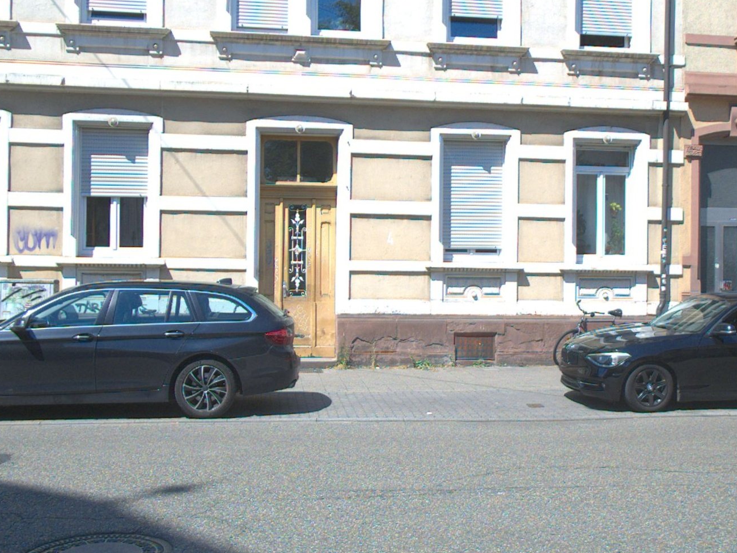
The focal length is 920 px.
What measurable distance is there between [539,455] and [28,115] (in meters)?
10.5

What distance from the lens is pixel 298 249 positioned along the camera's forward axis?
1562 cm

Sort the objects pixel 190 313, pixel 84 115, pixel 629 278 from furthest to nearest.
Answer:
pixel 629 278 → pixel 84 115 → pixel 190 313

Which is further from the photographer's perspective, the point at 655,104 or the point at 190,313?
the point at 655,104

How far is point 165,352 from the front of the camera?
10334 mm

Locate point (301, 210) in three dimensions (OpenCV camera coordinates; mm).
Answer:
(-1137, -1081, 15651)

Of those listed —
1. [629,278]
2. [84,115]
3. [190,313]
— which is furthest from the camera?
[629,278]

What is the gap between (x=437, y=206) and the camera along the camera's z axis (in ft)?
51.1

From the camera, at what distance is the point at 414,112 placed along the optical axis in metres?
15.6

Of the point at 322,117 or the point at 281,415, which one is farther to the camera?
the point at 322,117

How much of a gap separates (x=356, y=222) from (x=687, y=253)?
590cm

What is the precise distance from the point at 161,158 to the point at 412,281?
4561 mm

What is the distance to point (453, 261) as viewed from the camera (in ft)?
51.8

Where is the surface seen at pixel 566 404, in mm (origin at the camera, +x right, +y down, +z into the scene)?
(2527, 1551, 11616)

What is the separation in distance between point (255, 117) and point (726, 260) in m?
8.70

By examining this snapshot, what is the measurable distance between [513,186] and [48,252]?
7761mm

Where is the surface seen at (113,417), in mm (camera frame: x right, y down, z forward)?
(-2896, 1524, 10521)

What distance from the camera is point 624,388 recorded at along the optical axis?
1120 centimetres

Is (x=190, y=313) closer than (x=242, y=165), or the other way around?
(x=190, y=313)

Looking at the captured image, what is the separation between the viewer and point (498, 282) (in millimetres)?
15704

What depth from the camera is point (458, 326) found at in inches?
610

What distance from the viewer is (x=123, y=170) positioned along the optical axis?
15.2 metres

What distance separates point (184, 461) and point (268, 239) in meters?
8.14
